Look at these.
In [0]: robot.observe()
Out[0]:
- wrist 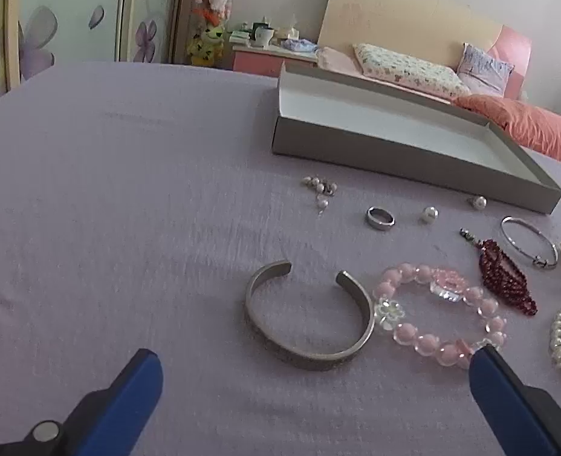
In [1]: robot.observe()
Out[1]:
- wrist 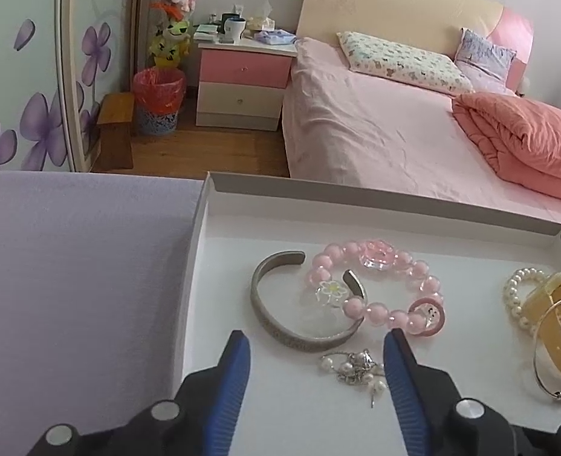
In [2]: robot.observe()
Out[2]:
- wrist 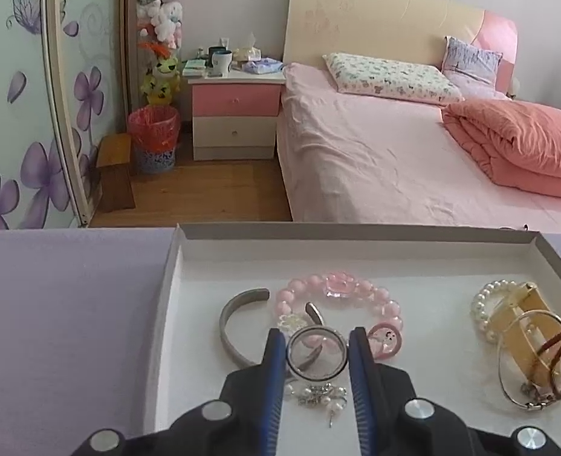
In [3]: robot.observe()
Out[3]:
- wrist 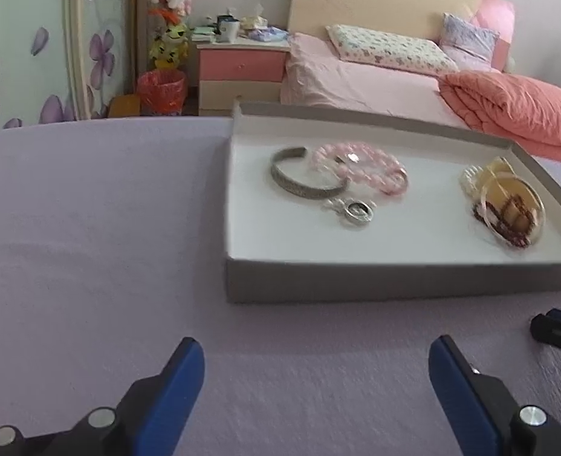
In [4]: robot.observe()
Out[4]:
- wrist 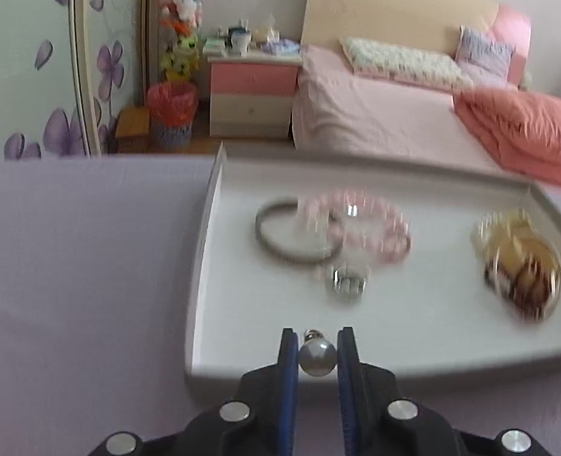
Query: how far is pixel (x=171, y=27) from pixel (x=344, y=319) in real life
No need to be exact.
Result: ~194 centimetres.
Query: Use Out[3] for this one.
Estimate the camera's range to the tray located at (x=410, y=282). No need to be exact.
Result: ~20 centimetres.
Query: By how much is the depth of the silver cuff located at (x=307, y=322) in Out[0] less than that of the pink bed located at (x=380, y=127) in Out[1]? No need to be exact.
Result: 97 centimetres.
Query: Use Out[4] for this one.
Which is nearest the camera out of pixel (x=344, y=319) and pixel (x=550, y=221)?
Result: Pixel (x=344, y=319).
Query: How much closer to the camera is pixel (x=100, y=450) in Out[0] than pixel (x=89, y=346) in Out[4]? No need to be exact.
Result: 12 centimetres.
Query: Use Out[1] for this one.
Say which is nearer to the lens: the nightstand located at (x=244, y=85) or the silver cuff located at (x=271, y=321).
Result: The silver cuff.
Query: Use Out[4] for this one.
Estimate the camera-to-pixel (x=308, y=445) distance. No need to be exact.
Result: ~16 centimetres.
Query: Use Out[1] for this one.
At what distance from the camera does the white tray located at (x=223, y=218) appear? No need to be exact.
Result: ~24 centimetres.
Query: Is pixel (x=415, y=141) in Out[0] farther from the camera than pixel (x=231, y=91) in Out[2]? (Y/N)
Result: N.
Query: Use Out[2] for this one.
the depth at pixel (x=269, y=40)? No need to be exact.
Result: ~187 centimetres.
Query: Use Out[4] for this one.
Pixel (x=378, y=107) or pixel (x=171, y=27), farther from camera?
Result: Pixel (x=171, y=27).
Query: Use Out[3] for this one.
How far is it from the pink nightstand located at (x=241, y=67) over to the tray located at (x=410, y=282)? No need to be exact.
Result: ~181 centimetres.
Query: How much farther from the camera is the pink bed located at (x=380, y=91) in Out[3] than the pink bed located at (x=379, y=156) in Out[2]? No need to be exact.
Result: 25 centimetres.
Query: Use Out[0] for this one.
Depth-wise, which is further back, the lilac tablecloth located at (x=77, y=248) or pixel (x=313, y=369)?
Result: The lilac tablecloth located at (x=77, y=248).
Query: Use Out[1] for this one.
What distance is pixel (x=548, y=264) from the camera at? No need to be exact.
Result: ~28 centimetres.
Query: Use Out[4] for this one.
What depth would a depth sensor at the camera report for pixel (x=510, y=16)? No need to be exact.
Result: ~175 centimetres.
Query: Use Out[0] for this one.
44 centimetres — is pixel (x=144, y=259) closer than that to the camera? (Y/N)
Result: Y.
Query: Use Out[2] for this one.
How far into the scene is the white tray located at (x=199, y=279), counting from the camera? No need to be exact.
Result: ~26 centimetres.
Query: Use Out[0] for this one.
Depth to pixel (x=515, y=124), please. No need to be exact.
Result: ~117 centimetres.
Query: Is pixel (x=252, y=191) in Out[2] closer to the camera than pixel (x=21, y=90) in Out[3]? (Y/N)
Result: N.
